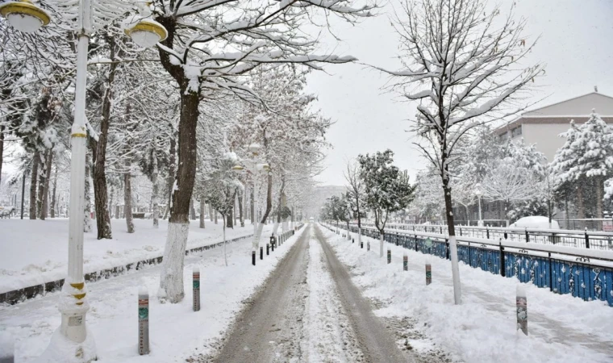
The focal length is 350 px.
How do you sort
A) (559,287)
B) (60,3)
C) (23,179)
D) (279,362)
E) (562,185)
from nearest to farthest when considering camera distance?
(279,362) → (60,3) → (559,287) → (23,179) → (562,185)

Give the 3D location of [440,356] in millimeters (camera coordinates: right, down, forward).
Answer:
(2098, 2728, 5402)

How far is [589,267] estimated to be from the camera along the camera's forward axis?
8078 mm

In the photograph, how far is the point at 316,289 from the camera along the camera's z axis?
10.6 m

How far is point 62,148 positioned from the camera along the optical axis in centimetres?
2573

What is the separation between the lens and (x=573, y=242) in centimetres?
1925

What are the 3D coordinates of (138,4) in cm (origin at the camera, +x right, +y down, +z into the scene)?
(-284, -299, 584)

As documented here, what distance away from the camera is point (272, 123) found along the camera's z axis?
24734 mm

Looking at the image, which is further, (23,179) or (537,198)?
(537,198)

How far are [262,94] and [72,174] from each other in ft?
35.0

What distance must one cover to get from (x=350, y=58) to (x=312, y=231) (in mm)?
49456

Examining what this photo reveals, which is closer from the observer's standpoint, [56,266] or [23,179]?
[56,266]

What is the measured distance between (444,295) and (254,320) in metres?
4.70

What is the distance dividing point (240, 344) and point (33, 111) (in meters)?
21.8

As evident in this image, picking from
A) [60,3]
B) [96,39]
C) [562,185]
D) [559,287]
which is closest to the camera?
[60,3]

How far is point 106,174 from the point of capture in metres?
29.3

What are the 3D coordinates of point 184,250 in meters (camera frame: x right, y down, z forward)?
(-3.07, 1.73, 8.69)

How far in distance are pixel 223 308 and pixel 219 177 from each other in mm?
15916

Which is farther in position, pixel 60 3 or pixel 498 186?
pixel 498 186

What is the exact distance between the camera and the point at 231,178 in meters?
27.9

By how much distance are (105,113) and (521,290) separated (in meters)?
18.8

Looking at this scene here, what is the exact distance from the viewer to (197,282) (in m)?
7.88

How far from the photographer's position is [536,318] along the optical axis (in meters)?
7.13
